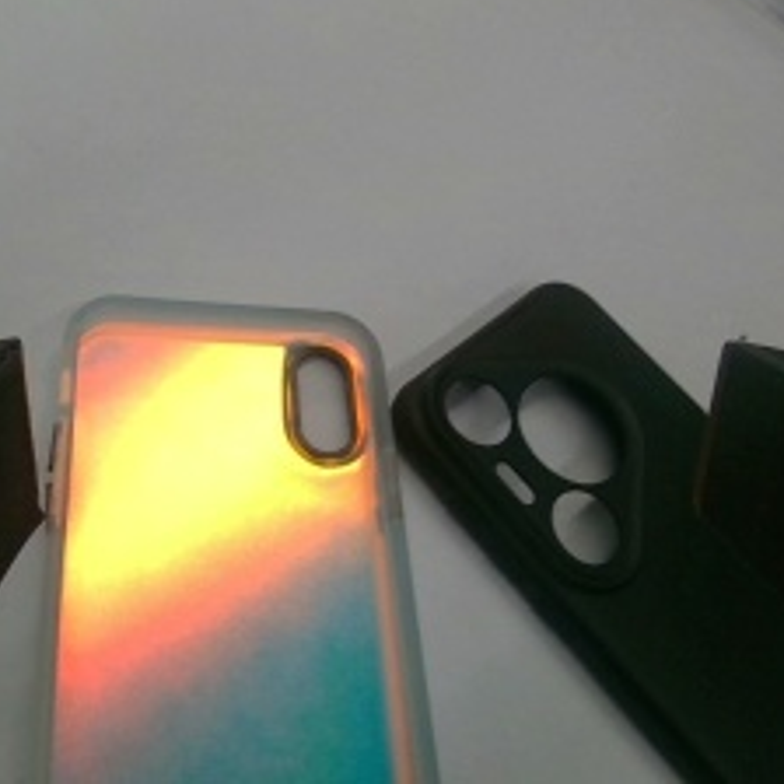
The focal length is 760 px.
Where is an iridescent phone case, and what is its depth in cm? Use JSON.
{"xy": [232, 652], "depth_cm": 15.2}
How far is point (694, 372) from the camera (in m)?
0.22
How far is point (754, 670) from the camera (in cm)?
16.6
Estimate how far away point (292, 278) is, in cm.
20.2
